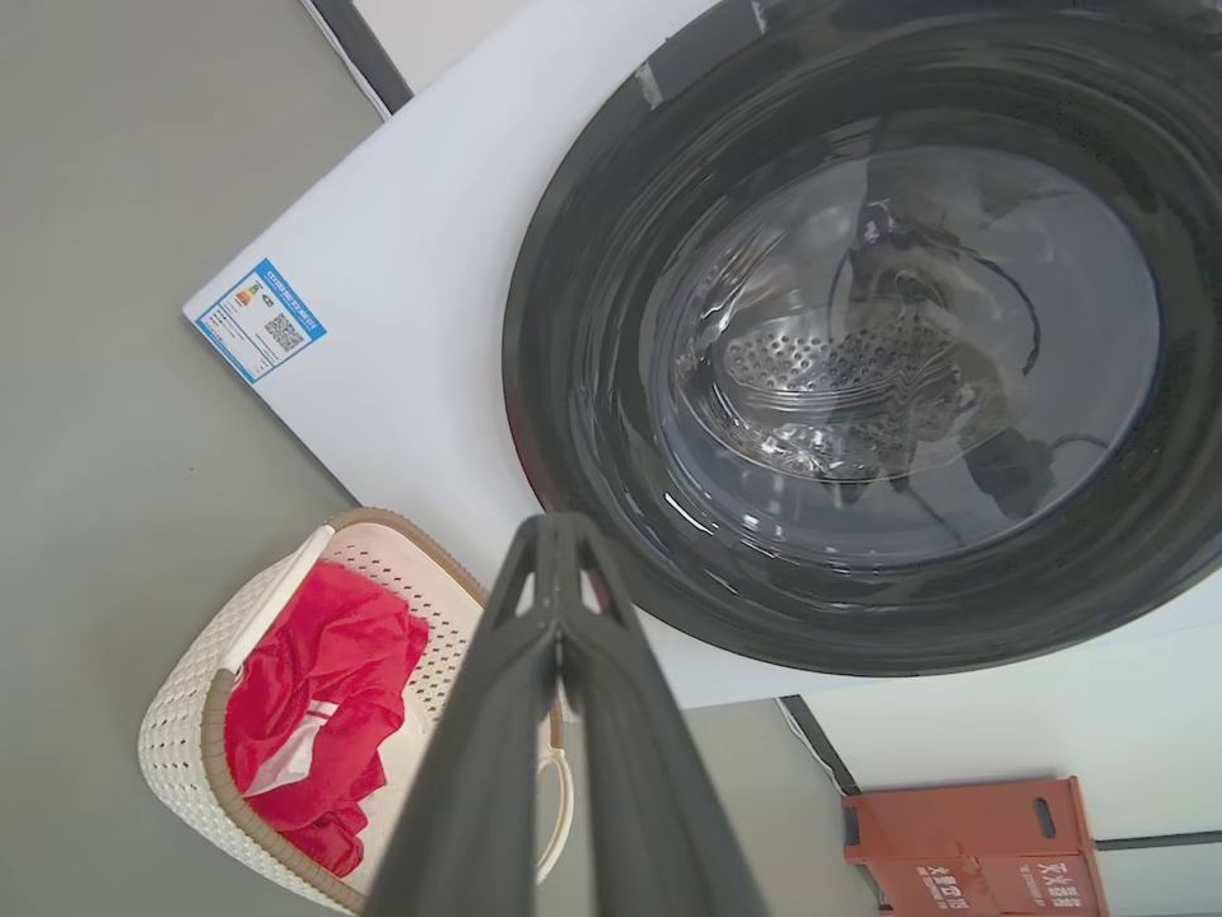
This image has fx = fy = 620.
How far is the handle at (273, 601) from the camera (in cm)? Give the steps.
Real size: about 10.8 cm
Edge pixels: (225, 668), (328, 525)
Size in the image = sqrt((328 - 225)^2 + (668 - 525)^2) = 176 px
Distance = focal length * real size / size in the image = 620 * 10.8 / 176 = 38.0 cm
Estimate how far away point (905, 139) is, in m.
0.32
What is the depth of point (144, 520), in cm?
47.3
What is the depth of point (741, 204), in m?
0.37
